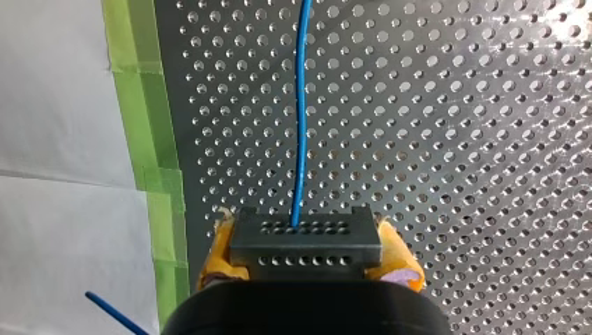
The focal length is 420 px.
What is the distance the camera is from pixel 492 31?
32.6 cm

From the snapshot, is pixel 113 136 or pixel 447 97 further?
pixel 113 136

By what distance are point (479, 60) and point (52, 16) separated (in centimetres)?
37.4

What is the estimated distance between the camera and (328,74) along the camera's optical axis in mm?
358

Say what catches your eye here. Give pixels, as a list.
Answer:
- dark connector [305,244]
- blue cable [300,126]

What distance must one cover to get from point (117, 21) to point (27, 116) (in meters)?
0.149

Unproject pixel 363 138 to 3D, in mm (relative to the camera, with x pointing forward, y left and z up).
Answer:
(373, -58, 36)

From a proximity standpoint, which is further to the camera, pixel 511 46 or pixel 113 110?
pixel 113 110

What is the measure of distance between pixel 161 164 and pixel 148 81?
80 mm

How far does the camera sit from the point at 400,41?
338 mm

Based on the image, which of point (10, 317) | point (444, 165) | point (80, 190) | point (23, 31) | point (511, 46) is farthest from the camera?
point (10, 317)

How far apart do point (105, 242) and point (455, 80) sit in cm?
39.7

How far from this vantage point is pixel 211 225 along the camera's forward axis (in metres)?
0.434

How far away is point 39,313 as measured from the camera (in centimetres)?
55.2

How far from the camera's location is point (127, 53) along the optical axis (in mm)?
383

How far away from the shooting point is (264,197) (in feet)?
1.350

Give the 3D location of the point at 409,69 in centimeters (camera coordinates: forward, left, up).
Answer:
(34.5, -9.2, 9.0)

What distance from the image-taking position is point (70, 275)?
1.664ft
